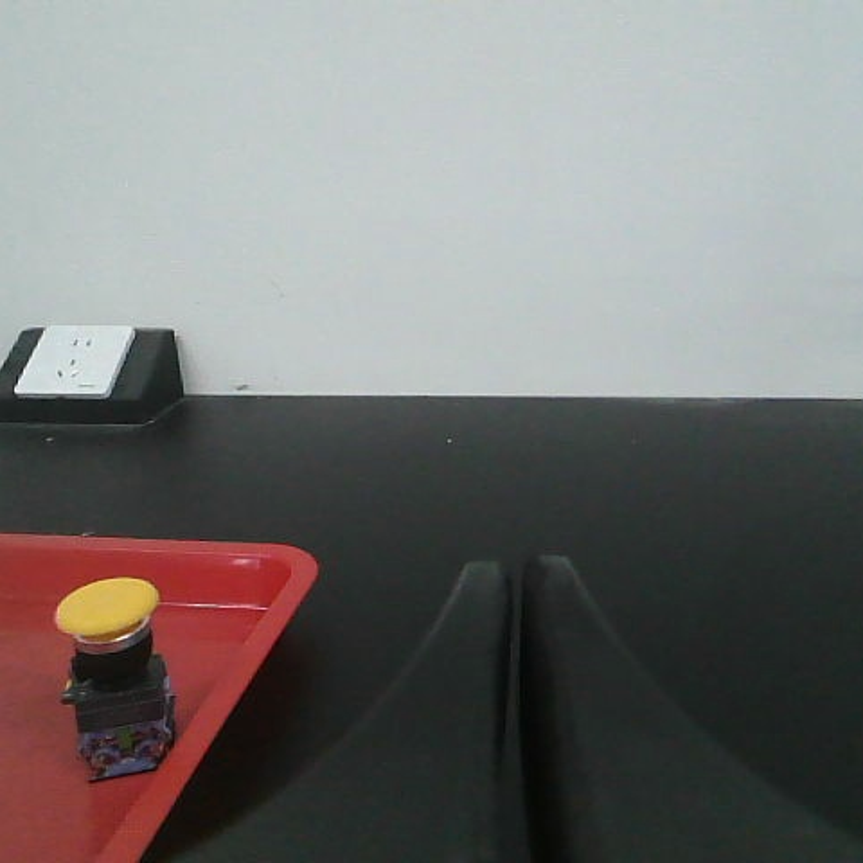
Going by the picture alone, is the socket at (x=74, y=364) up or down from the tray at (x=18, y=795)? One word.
Up.
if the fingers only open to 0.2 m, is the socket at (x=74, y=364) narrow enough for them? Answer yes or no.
Yes.
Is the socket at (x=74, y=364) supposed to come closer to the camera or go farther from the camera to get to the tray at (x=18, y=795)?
Closer.
